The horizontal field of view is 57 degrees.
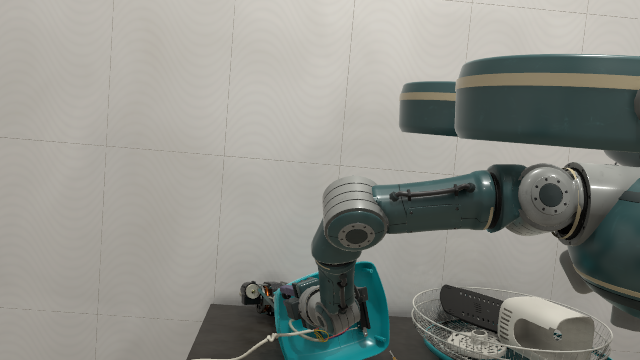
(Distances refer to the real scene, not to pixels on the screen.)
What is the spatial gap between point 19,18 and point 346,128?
871 mm

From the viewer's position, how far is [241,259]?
5.135 feet

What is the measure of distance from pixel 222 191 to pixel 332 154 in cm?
30.4

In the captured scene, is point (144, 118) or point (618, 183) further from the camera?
point (144, 118)

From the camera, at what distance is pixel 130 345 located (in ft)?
5.173

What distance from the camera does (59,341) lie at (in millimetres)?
1568

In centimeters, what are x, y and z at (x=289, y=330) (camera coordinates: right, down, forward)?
(-6.3, 31.0, 121.5)

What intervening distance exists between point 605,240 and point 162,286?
3.806 feet

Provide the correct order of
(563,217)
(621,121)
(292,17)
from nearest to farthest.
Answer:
(621,121) < (563,217) < (292,17)

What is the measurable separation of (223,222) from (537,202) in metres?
0.978

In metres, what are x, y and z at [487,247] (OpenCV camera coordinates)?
(0.451, 0.182, 1.588)

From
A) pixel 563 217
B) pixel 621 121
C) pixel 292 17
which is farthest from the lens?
pixel 292 17

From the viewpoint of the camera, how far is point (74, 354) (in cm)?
157.3

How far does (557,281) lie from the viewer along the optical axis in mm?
1605

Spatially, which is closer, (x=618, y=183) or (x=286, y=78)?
(x=618, y=183)

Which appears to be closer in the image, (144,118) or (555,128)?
(555,128)

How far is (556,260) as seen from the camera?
1599 millimetres

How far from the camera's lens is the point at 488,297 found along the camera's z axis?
1.542 m

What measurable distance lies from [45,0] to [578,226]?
135.3 centimetres

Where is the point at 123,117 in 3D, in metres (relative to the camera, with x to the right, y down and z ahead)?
(-0.506, -0.161, 1.516)

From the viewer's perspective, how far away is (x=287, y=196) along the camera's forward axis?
1553mm

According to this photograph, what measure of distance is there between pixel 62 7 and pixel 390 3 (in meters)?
0.830

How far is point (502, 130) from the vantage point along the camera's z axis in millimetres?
493
